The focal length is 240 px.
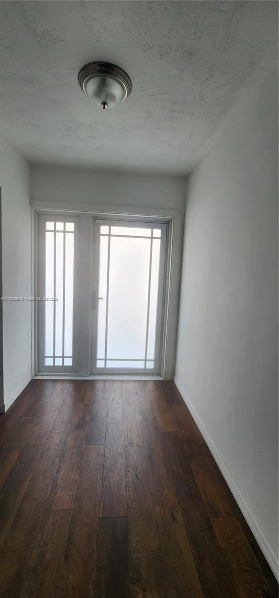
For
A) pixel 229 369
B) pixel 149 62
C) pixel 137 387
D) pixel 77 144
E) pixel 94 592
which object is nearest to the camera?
pixel 94 592

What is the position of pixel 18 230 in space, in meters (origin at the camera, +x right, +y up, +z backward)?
(-1.28, 0.73, -2.54)

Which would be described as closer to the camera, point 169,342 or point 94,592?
point 94,592

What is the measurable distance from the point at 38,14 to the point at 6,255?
66.1 inches

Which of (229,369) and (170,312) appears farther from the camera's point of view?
(170,312)

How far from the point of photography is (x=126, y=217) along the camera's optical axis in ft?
9.95

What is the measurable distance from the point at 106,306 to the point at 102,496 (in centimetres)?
205

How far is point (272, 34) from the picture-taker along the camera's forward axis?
1153 millimetres

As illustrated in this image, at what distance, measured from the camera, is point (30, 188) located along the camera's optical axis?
9.27 feet

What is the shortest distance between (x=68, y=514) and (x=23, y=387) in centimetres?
172

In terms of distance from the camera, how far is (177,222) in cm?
300

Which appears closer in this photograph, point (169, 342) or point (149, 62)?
point (149, 62)

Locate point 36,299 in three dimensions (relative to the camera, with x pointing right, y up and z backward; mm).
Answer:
(-1321, -10, -3068)

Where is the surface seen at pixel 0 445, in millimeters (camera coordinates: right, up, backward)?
(-1121, -1181, -1924)

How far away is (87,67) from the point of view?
1370 mm

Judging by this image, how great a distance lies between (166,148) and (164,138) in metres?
0.18

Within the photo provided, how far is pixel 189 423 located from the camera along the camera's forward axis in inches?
91.7

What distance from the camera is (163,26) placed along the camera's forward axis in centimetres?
114

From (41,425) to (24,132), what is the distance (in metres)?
2.63

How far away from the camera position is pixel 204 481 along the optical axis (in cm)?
167

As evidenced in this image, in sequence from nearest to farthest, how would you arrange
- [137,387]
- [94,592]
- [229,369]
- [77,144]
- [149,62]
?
[94,592]
[149,62]
[229,369]
[77,144]
[137,387]

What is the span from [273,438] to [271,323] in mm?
580

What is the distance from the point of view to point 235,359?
163 cm
